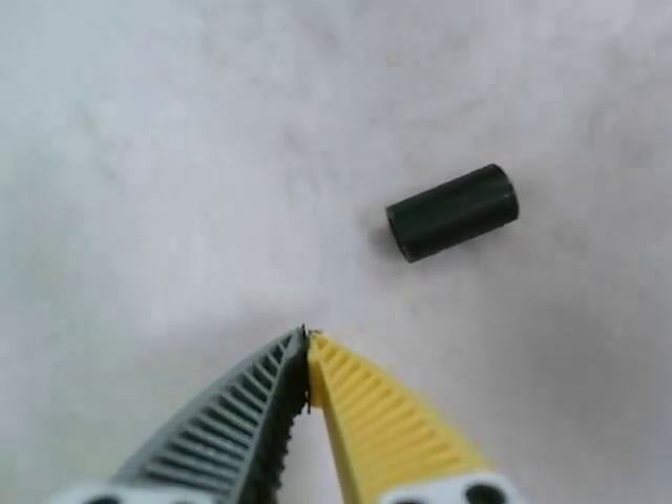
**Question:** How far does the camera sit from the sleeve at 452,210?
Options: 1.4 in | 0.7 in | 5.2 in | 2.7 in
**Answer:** 5.2 in

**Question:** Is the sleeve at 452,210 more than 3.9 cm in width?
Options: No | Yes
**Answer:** No

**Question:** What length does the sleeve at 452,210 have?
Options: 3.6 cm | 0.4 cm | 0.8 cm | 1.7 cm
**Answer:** 3.6 cm

